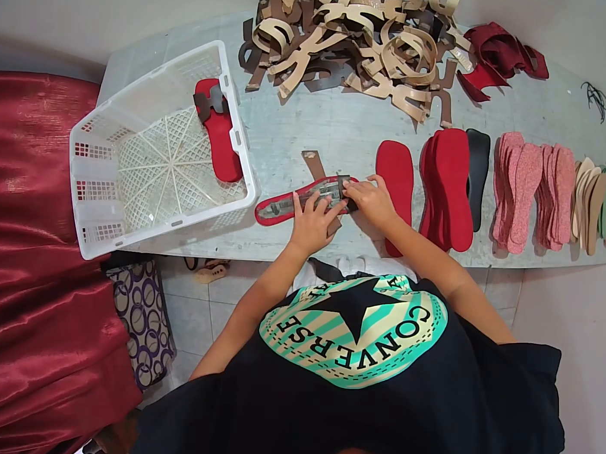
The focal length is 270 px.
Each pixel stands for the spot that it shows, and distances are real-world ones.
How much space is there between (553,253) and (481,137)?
0.40 metres

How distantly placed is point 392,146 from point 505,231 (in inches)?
13.33

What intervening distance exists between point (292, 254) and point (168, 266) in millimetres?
1218

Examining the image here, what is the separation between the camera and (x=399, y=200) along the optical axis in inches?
20.98

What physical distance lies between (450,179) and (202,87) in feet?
1.80

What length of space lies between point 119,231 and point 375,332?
2.277 feet

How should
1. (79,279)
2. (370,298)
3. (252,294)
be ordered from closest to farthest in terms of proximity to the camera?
(370,298), (252,294), (79,279)

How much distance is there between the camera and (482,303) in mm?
270

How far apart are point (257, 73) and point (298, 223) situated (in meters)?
0.38

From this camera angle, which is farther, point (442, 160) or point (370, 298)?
point (442, 160)

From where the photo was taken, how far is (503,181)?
0.48 meters

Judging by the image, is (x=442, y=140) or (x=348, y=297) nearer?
(x=348, y=297)

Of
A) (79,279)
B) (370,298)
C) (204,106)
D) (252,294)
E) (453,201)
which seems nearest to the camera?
(370,298)

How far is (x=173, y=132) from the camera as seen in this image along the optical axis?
0.59 meters

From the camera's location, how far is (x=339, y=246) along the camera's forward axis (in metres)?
0.56

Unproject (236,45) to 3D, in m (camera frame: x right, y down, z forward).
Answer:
(-0.173, -0.466, 0.552)

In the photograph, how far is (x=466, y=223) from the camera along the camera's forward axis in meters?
0.44

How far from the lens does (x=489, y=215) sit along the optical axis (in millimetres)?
527

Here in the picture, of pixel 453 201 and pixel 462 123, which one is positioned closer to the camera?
pixel 453 201

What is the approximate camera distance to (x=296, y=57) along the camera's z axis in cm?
51.8

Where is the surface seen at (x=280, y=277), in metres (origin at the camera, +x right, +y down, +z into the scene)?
(-0.038, 0.083, 0.435)

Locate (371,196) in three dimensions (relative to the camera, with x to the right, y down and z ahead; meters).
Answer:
(0.125, -0.056, 0.476)

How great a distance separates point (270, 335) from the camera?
226 millimetres
